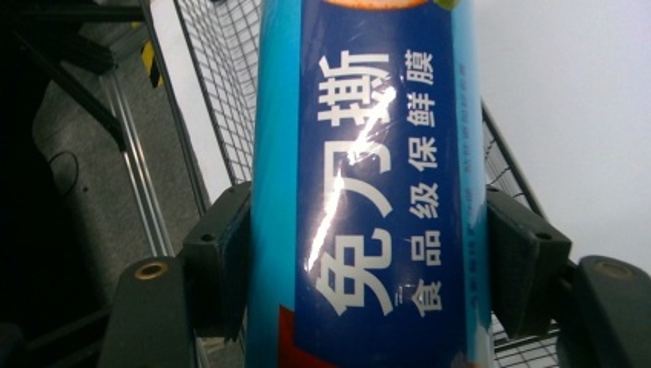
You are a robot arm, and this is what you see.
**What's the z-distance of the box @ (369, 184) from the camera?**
2.6 inches

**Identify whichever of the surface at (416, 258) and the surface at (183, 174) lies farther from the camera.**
the surface at (183, 174)

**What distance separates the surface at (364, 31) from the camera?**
2.7 inches

